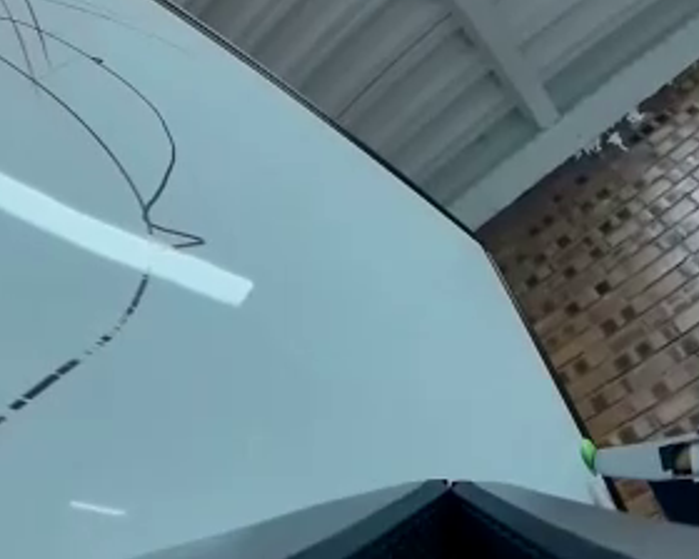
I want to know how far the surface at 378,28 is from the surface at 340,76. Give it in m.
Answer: Approximately 0.24 m
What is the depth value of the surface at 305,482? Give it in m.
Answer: Approximately 0.12 m
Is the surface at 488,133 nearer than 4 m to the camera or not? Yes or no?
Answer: Yes
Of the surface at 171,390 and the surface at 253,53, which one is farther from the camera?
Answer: The surface at 253,53
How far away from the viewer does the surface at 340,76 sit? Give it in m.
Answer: Approximately 1.46 m
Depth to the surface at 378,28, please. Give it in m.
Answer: Approximately 1.34 m
